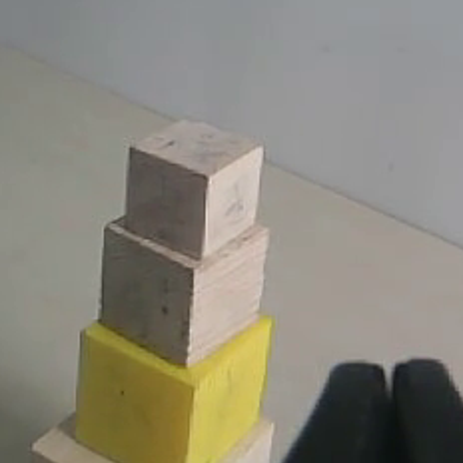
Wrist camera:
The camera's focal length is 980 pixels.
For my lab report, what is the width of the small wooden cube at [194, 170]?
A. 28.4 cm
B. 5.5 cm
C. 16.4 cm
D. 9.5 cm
B. 5.5 cm
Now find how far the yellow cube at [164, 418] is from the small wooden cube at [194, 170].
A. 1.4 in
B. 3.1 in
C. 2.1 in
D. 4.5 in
D. 4.5 in
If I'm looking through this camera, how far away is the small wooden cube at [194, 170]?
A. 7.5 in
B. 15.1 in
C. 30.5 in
B. 15.1 in
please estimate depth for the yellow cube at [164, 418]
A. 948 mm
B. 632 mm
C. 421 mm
C. 421 mm
